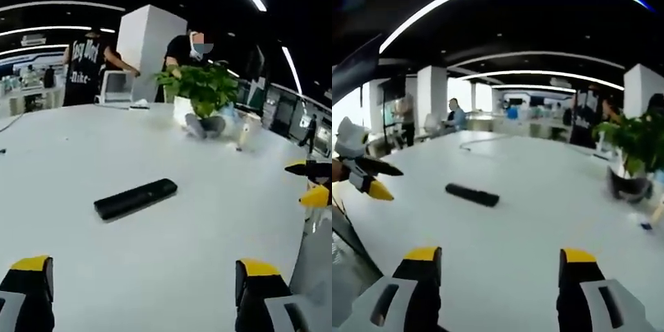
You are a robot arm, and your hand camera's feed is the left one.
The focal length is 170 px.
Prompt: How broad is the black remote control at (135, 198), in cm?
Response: Approximately 3.8 centimeters.

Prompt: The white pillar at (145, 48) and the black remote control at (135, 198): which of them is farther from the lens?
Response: Probably the white pillar.

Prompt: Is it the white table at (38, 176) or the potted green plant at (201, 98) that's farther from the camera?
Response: Looks like the potted green plant.

